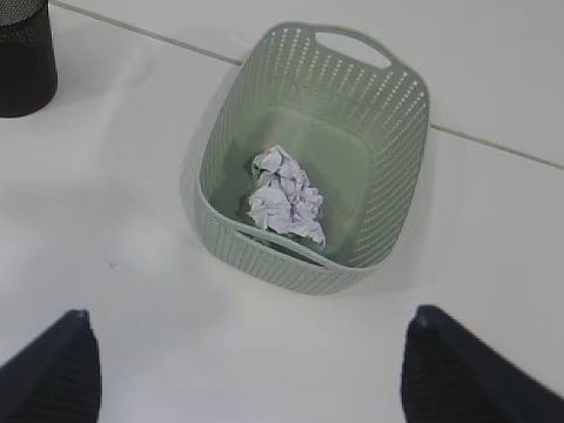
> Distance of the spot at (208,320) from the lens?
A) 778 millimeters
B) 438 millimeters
B
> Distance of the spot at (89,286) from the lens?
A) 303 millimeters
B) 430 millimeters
B
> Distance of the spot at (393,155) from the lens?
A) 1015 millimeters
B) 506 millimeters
B
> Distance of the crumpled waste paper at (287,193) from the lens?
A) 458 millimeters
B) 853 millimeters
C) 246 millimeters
A
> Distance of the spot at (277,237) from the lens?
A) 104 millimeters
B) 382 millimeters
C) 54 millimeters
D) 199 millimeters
B
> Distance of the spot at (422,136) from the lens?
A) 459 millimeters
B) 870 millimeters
A
